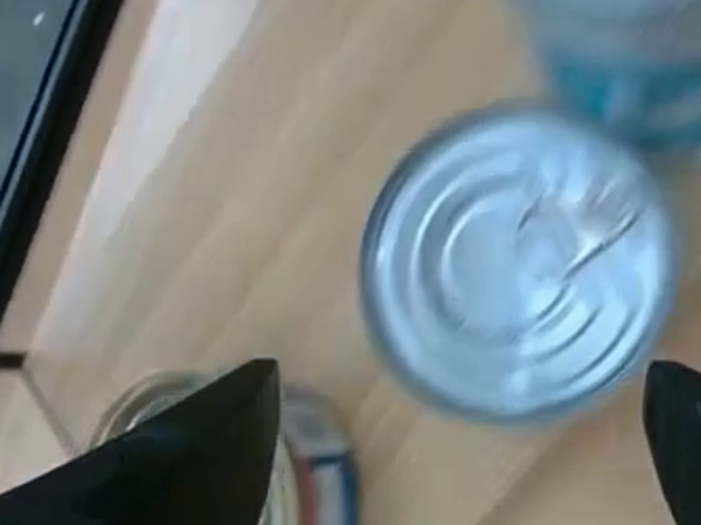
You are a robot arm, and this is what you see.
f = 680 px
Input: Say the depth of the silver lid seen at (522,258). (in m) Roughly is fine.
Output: I'd estimate 0.16 meters.
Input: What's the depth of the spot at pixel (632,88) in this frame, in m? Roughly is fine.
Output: It's about 0.14 meters away.
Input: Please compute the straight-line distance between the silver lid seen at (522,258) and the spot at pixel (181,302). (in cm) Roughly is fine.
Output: It's about 17 centimeters.
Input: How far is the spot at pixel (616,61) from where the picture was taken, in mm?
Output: Roughly 120 millimeters.
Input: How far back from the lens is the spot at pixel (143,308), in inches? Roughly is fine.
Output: Looks like 12 inches.
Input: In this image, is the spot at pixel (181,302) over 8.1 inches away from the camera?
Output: Yes.
